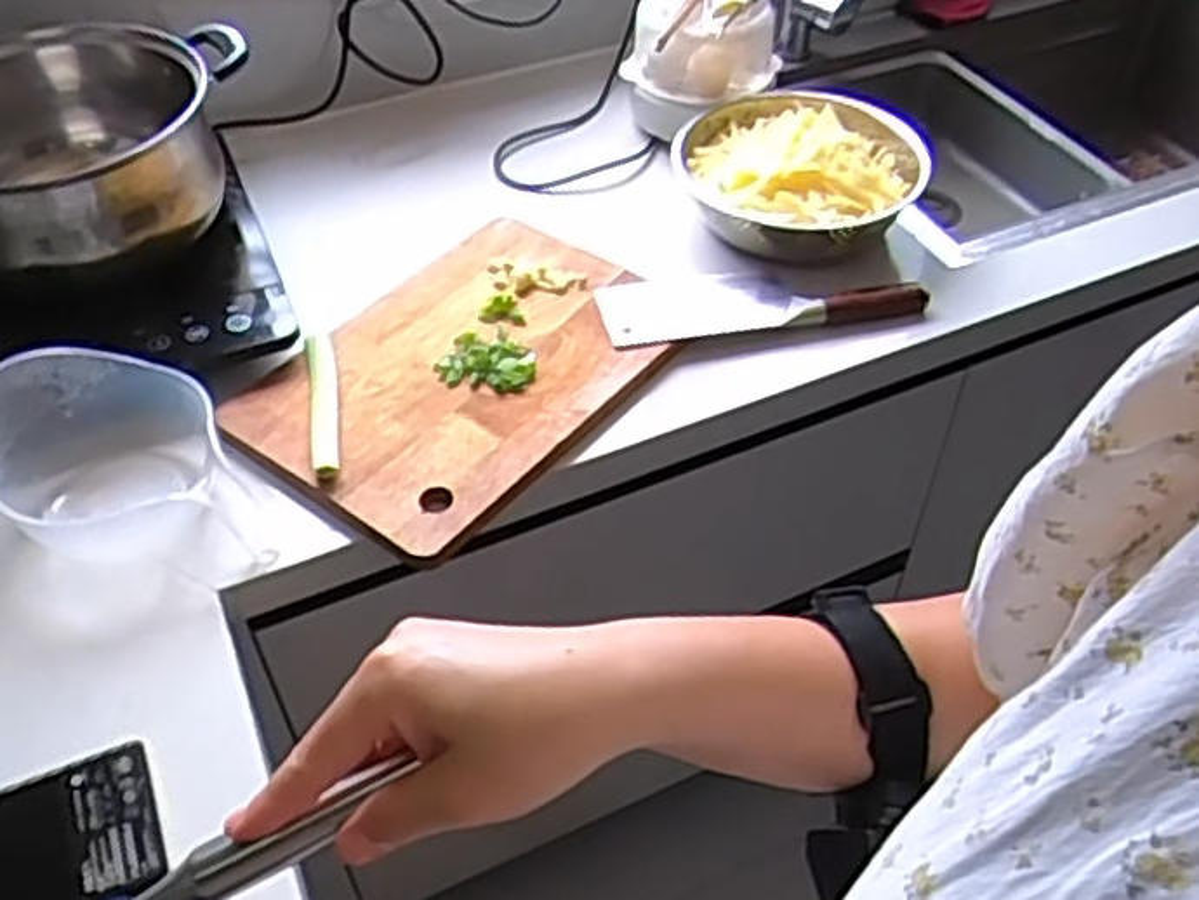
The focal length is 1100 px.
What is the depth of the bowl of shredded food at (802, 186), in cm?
104.1
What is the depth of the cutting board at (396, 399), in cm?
91.2
